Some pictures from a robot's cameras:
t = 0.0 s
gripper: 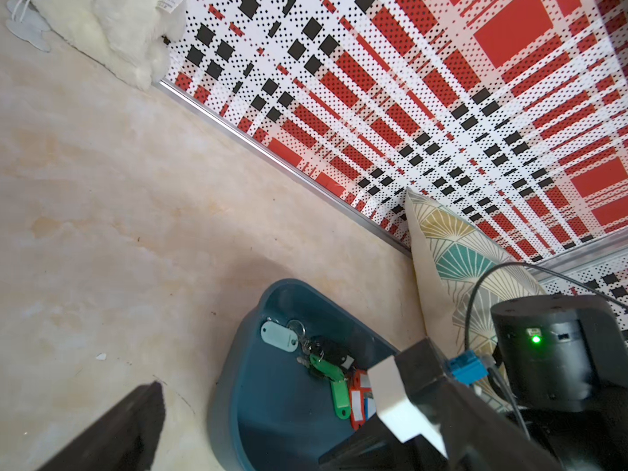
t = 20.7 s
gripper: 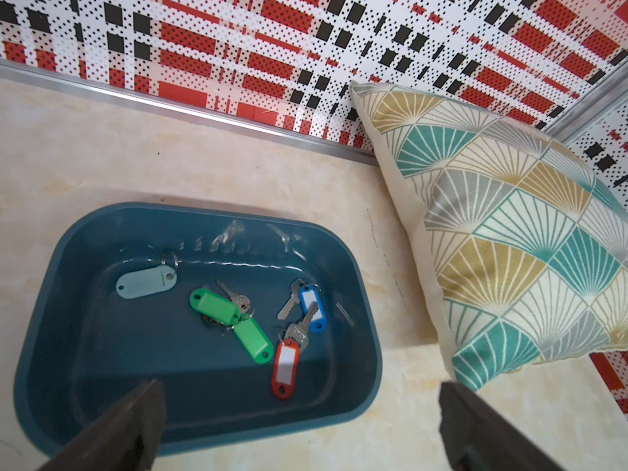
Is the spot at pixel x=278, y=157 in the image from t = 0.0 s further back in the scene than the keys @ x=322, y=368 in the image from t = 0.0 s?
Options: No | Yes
Yes
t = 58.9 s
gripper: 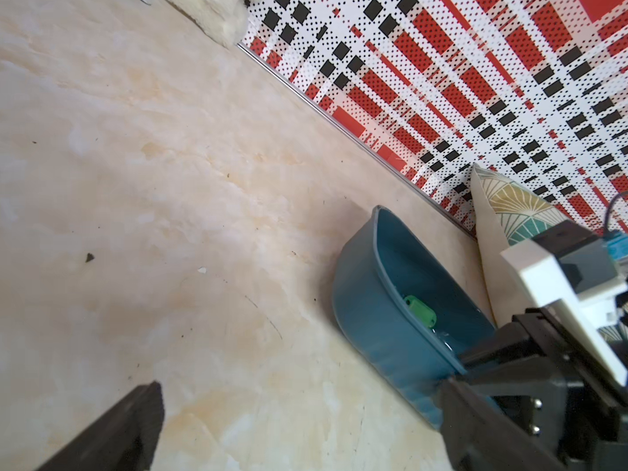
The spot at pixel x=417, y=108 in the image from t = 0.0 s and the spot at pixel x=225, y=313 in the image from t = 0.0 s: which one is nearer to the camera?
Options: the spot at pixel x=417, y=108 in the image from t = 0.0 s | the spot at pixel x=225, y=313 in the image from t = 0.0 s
the spot at pixel x=225, y=313 in the image from t = 0.0 s
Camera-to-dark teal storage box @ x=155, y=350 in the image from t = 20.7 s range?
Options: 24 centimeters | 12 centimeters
24 centimeters
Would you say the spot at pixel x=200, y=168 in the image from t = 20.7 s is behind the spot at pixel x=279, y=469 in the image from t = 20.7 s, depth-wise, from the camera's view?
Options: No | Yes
Yes
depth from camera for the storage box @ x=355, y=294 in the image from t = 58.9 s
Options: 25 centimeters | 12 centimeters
25 centimeters
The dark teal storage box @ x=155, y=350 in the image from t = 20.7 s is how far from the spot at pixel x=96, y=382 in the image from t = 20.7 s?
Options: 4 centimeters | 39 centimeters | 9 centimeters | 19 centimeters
4 centimeters
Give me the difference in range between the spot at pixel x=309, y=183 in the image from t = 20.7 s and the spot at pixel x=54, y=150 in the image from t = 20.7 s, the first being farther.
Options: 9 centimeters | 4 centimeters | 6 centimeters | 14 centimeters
14 centimeters
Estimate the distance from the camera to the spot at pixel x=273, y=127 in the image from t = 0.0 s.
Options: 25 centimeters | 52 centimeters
52 centimeters
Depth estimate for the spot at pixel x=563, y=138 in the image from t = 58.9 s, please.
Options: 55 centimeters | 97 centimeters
55 centimeters
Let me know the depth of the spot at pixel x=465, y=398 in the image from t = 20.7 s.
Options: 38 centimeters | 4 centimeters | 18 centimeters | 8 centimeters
8 centimeters
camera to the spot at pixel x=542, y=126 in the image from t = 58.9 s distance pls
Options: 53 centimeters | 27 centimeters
53 centimeters
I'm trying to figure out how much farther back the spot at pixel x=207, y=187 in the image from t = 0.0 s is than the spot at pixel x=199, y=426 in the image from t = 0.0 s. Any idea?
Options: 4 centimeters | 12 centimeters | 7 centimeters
12 centimeters
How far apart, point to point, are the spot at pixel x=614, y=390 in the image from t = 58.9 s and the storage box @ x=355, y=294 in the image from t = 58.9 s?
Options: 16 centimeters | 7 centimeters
16 centimeters
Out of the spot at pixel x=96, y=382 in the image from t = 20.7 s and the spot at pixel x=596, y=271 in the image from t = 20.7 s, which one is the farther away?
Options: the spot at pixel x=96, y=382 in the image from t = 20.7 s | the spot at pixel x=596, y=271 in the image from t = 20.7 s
the spot at pixel x=596, y=271 in the image from t = 20.7 s
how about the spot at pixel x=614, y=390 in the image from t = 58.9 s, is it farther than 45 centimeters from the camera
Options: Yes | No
No
